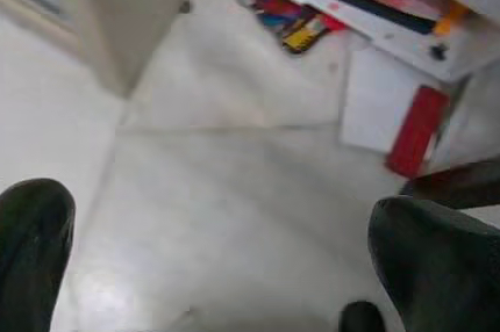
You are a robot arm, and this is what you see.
> Give the true size of the red strip along its longest axis. Use a full sentence.
The length of the red strip is about 13.0 cm.
> Quick check: width of the red strip? Use a full sentence.
The span of the red strip from edge to edge is 4.2 cm.
> What is the distance between the camera and the red strip? Use a full sentence.
The depth at the red strip is 66.3 cm.
